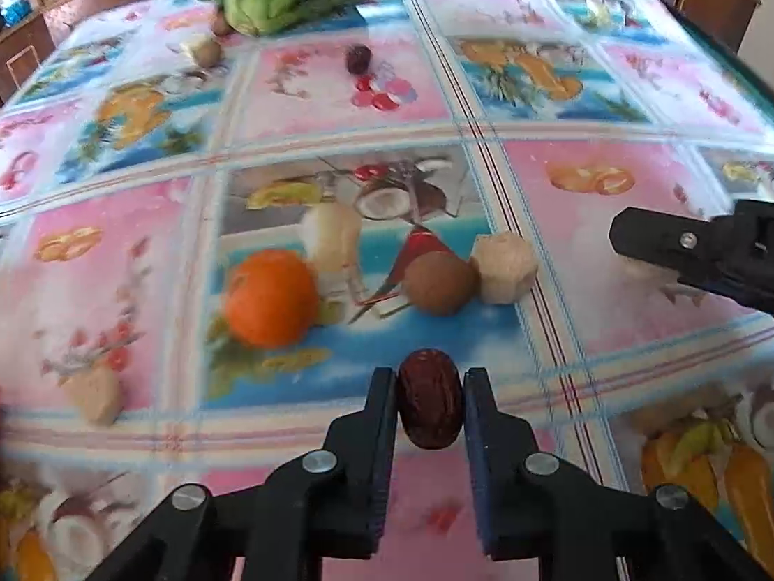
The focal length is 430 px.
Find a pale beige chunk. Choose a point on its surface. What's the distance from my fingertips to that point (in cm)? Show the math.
Where the fingertips would meet: pixel (425, 386), depth ≈ 13.1 cm
Pale beige chunk: pixel (503, 267), depth ≈ 14.9 cm
Forward = object depth − fingertip depth = 14.9 − 13.1 = 1.8 cm
Right of the fingertips ≈ 2.7 cm
Down from the fingertips ≈ -3.7 cm
Distance = √(forward² + right² + down²) = √(1.8² + 2.7² + (-3.7)²) = 4.9 cm
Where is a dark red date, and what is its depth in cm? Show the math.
Pixel: (430, 406)
Edge pixels: (430, 349), (430, 450)
Span in pixels = 450 − 349 = 101 px
Physical span ≈ 2.8 cm
Depth = focal length × physical span ÷ span in pixels = 430 × 2.8 ÷ 101 = 11.9 cm
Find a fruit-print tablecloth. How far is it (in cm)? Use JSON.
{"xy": [606, 304], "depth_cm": 16.3}
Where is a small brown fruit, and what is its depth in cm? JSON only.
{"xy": [206, 50], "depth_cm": 25.1}
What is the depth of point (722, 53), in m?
0.361
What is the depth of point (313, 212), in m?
0.182
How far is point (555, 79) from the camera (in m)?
0.265
